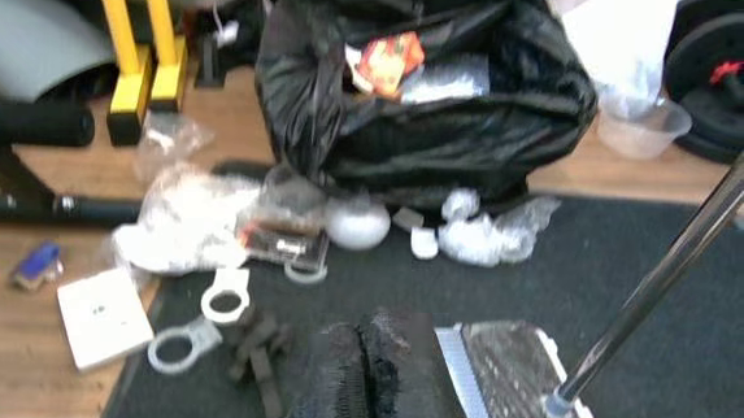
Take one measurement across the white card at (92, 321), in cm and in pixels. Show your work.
Actual span ≈ 9.6 cm
Endpoints: (65, 330), (141, 305)
Apparent span = √((141 - 65)² + (330 - 305)²) = 80 px
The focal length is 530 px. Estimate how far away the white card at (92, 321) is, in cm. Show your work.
Distance = focal length × actual span / apparent span = 530 × 9.6 / 80 = 63.6 cm
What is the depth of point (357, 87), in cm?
86.1
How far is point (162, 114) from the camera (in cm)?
97.9
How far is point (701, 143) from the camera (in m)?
1.008
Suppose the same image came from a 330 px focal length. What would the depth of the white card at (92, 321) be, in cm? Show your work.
Distance = focal length × actual span / apparent span = 330 × 9.6 / 80 = 39.6 cm
